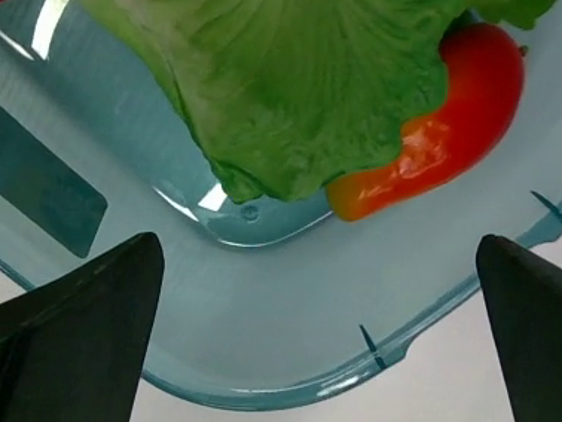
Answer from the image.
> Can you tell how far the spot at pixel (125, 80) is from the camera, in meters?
I'd estimate 0.269 m.
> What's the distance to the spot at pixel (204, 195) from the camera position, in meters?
Looks like 0.298 m.
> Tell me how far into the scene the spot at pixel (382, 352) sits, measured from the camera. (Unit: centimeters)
Estimated at 25.2 cm.
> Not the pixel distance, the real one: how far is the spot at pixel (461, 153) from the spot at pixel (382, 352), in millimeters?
Roughly 94 mm.
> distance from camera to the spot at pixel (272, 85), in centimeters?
About 18.2 cm from the camera.
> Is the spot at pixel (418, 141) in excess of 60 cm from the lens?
no
